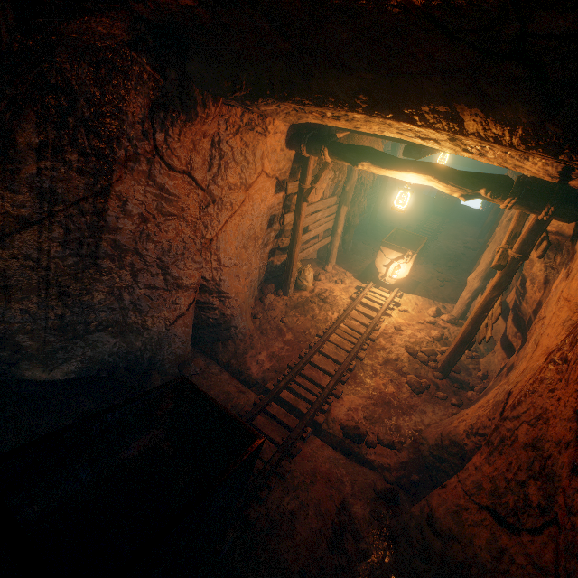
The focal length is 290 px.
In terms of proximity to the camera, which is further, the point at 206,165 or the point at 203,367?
the point at 203,367

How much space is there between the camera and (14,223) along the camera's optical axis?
2.98m

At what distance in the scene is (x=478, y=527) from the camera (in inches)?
108

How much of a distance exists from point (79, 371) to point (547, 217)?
7.14m

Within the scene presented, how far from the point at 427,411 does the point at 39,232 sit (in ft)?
21.6

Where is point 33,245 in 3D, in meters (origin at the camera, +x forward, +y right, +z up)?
(3.25, -2.87, 0.49)

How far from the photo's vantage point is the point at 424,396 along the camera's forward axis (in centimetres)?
583

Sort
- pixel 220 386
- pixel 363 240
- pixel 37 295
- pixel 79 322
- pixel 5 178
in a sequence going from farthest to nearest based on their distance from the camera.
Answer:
pixel 363 240
pixel 220 386
pixel 79 322
pixel 37 295
pixel 5 178

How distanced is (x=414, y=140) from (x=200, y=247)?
3.59 meters

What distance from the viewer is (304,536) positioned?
10.7 feet

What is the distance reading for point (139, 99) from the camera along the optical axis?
10.9 feet

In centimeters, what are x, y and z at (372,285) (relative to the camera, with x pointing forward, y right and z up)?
(887, 256, 10)

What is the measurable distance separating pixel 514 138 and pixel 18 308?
210 inches

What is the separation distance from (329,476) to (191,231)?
426cm

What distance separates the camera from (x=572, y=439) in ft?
7.18

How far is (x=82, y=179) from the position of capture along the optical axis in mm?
3299

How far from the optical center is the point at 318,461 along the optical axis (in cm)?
427

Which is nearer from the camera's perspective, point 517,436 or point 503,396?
point 517,436

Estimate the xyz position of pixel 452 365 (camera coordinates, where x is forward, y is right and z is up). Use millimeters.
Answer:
(5973, 3388, -1577)

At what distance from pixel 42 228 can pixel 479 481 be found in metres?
5.46

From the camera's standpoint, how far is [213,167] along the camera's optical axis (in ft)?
15.3

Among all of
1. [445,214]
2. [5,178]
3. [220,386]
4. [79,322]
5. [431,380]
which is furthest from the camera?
[445,214]

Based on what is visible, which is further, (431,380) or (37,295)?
(431,380)
